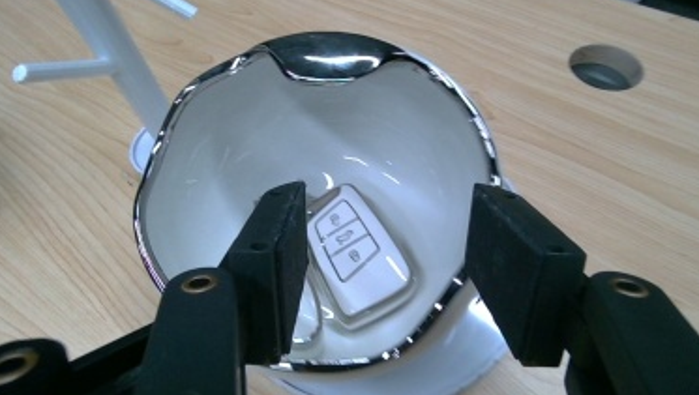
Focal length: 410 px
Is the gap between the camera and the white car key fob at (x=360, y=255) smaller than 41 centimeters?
yep
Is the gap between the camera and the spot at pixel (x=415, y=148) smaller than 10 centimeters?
nope
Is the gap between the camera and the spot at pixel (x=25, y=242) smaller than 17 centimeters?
nope
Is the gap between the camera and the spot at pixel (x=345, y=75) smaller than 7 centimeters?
nope
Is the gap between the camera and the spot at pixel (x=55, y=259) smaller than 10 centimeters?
nope
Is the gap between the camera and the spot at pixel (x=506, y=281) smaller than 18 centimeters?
yep
